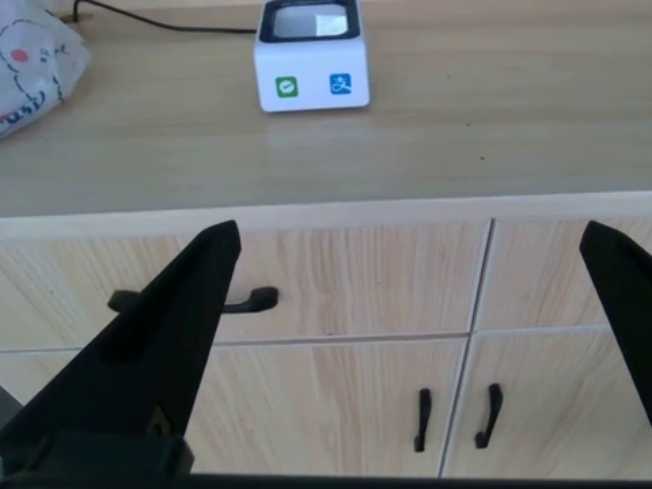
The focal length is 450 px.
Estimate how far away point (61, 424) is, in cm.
6.7
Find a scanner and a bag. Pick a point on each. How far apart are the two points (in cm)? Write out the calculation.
Scanner: pixel (310, 55), depth ≈ 35.6 cm
Bag: pixel (3, 68), depth ≈ 35.9 cm
Offset across the image ≈ 25.1 cm
Depth offset = 35.9 - 35.6 = 0.3 cm
Distance = √(offset across the image² + depth offset²) = √(25.1² + 0.3²) = 25.1 cm
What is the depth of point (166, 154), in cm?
34.1
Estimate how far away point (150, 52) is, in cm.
50.3
